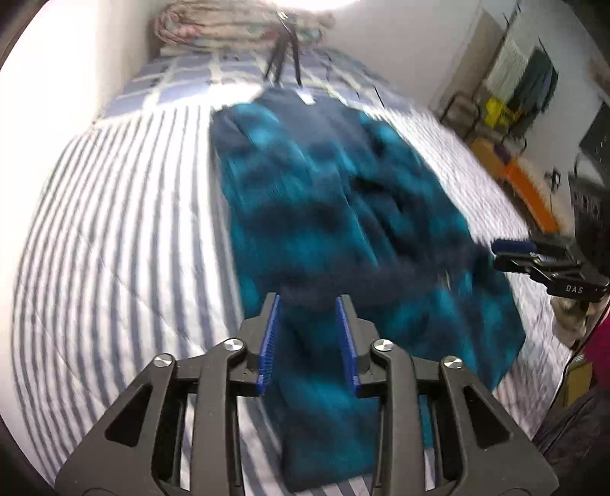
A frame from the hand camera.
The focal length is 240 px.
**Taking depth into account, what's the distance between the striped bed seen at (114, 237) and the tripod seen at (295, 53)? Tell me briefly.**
About 54.0 centimetres apart.

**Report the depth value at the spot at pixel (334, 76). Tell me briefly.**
It's roughly 65.1 centimetres from the lens.

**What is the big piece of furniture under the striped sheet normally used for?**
Sleeping

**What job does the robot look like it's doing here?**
It seems to be folding or handling a piece of clothing laid out on a bed.

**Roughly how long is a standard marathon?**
About 42 kilometres

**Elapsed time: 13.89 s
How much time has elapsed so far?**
13.89 seconds have elapsed.

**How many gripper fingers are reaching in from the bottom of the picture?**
There are two gripper fingers.

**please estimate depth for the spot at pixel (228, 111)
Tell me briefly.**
That's 27.8 centimetres.

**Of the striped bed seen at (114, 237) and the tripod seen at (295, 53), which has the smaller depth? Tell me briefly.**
The striped bed is nearer.

